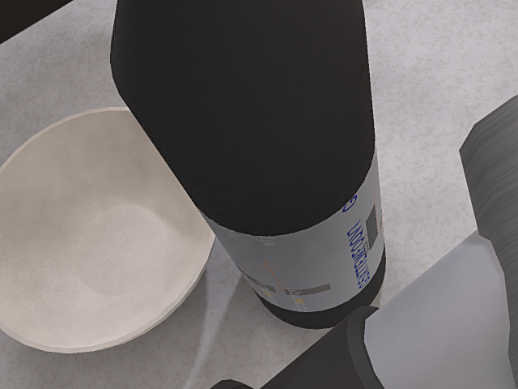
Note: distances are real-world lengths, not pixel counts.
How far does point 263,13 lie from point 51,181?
0.322 m

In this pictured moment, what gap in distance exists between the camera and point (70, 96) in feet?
1.743

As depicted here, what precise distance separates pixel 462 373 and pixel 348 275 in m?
0.160

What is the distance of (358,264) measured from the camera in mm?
341

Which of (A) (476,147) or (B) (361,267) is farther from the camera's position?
(B) (361,267)

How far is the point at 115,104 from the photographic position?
51.8 centimetres

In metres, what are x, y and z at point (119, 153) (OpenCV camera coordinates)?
(-0.098, -0.029, 0.470)

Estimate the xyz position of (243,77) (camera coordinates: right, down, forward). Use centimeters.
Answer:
(-0.5, -3.4, 19.3)

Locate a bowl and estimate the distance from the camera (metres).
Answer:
(94, 235), 0.467 metres

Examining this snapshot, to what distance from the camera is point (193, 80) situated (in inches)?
7.67

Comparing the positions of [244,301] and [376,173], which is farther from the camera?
[244,301]

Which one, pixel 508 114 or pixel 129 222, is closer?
pixel 508 114

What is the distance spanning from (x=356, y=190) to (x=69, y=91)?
13.08 inches

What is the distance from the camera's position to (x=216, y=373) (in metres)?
0.412

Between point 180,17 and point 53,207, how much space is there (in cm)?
31.7

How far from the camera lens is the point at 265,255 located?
0.975ft

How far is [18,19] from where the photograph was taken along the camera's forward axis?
76.6 cm

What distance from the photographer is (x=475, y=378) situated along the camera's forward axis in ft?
0.593
